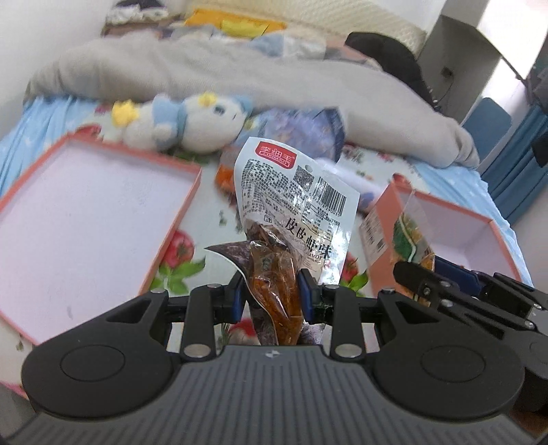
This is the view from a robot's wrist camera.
Input: I need to know which of the surface at (123, 216) and the surface at (371, 152) is farther from the camera.
Output: surface at (371, 152)
Input: The floral sheet located at (212, 219) to the surface at (307, 126), how far in centimeters?
Output: 27.2
Input: in the picture how much farther away the surface at (307, 126) is than the floral sheet located at (212, 219)
I need it in centimeters.
Output: 10.9
